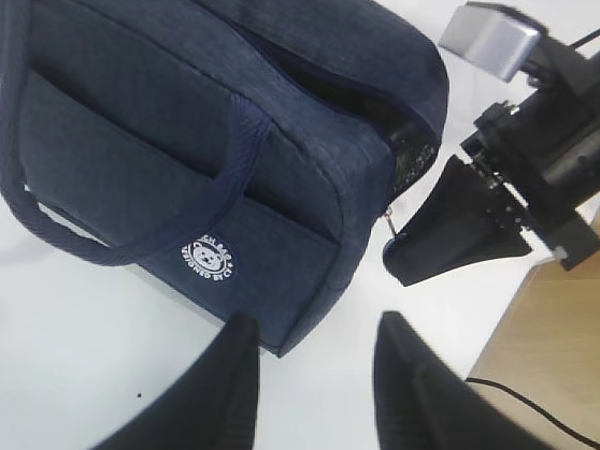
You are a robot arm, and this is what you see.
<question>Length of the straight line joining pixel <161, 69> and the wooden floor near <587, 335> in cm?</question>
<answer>37.0</answer>
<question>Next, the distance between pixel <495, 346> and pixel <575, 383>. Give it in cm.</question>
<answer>6.4</answer>
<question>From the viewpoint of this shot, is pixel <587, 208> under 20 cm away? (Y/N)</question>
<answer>N</answer>
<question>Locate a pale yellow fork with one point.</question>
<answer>no pale yellow fork in this image</answer>
